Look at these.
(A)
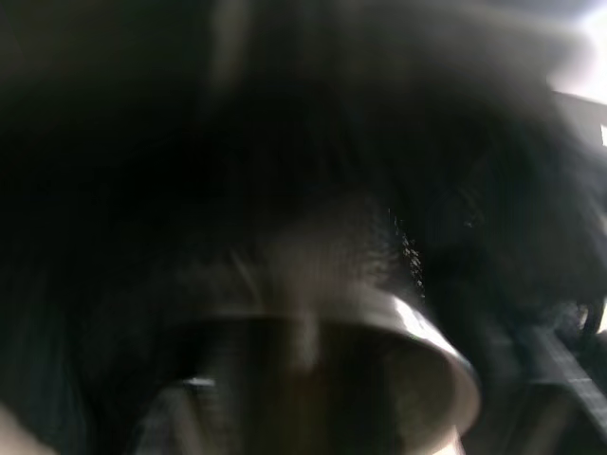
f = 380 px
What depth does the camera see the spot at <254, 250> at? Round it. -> 3 in
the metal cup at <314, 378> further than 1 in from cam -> yes
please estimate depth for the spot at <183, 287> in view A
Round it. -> 3 in
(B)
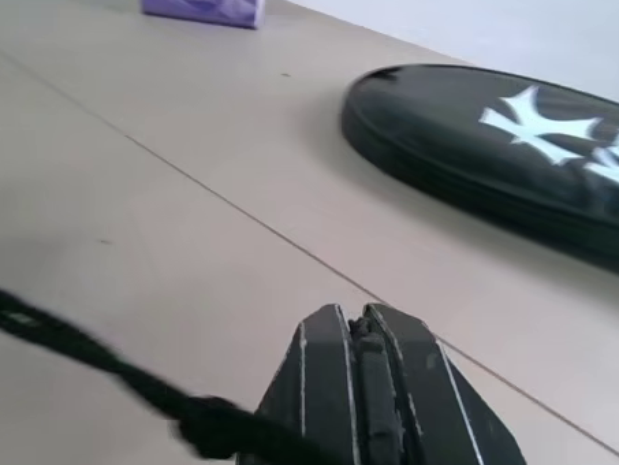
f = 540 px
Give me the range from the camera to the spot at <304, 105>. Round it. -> 16 in
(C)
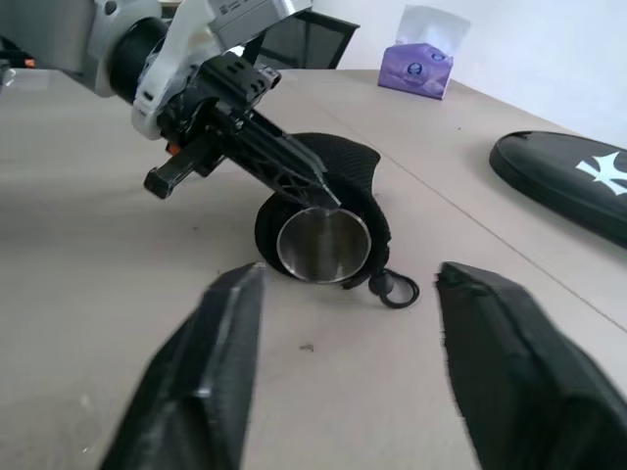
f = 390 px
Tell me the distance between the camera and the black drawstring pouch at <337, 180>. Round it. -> 9 in
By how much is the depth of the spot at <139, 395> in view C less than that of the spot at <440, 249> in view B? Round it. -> 8 in
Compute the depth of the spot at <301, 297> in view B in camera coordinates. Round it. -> 9 in
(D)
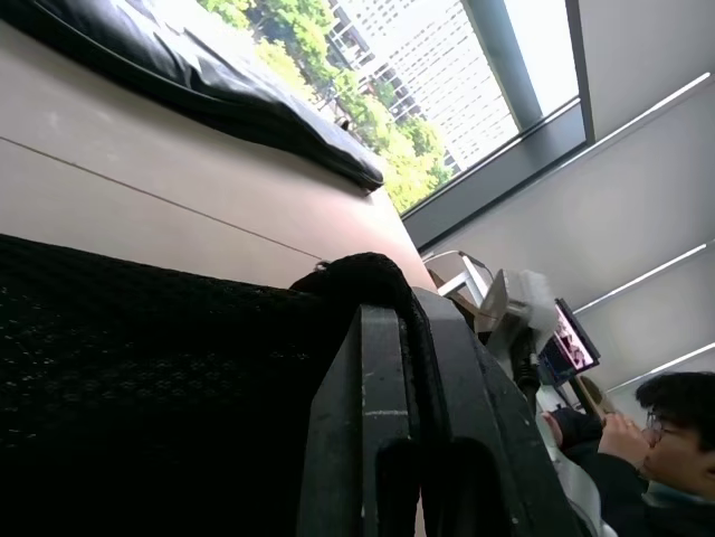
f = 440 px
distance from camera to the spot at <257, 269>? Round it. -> 14 in
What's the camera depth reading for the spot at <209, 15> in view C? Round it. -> 7 in
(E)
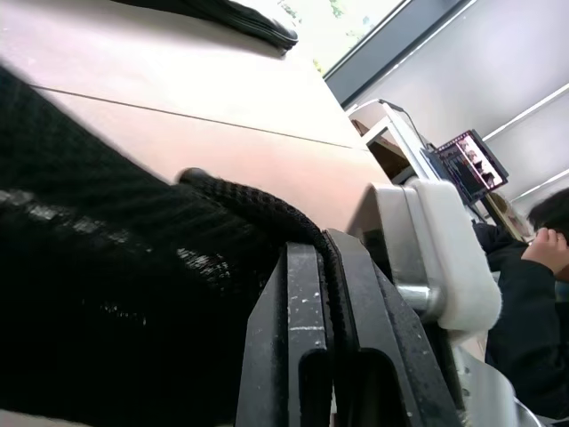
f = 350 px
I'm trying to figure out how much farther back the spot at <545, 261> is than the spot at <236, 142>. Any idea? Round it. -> 20 in
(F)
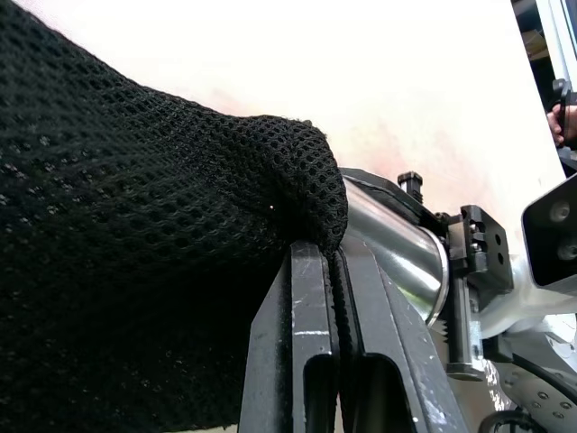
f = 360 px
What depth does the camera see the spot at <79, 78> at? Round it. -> 3 in
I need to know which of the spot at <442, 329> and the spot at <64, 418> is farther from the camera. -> the spot at <442, 329>
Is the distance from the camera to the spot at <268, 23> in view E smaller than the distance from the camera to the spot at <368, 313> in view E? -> no
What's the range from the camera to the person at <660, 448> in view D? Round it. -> 37 in
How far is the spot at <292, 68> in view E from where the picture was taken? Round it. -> 24 in
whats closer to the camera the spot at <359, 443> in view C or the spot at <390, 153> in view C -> the spot at <359, 443> in view C
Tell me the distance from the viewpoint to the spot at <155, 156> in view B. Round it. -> 12 in
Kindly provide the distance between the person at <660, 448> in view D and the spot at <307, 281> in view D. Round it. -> 45 in
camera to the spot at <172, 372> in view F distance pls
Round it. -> 3 in
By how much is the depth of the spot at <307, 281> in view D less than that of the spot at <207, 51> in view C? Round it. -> 4 in
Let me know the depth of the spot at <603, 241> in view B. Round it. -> 11 in
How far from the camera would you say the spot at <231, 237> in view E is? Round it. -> 4 in
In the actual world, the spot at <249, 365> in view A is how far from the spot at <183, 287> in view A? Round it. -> 1 in
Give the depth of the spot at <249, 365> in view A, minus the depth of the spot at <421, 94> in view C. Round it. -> -24 in
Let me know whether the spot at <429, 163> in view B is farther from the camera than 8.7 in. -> yes
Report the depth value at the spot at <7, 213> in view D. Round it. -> 8 in
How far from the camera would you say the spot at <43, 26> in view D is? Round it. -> 10 in
